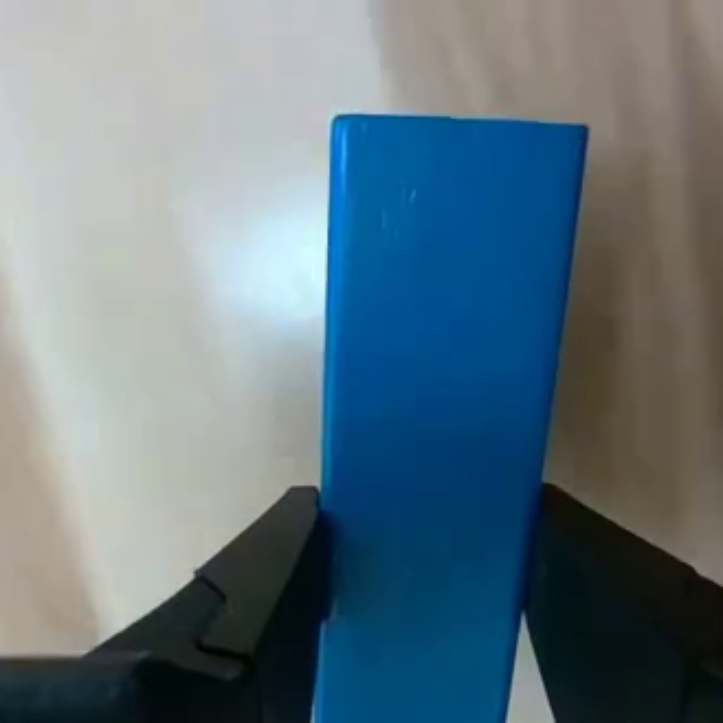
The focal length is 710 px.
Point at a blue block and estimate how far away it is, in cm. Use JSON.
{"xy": [455, 190], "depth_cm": 8.3}
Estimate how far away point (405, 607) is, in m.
0.098
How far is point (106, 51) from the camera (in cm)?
13.2
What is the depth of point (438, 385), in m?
0.090
